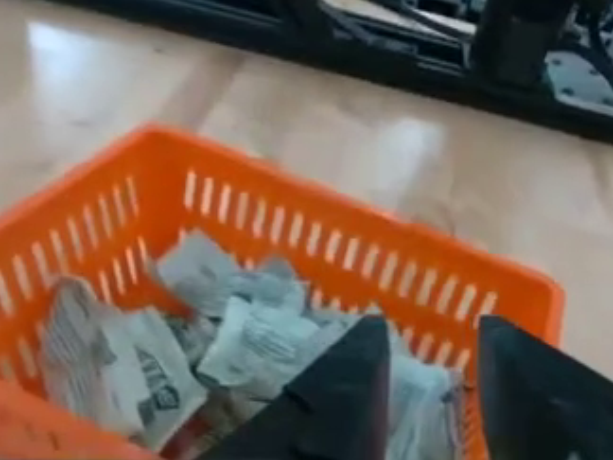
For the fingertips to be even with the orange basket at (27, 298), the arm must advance 2.2 inches.
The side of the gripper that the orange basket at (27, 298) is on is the left.
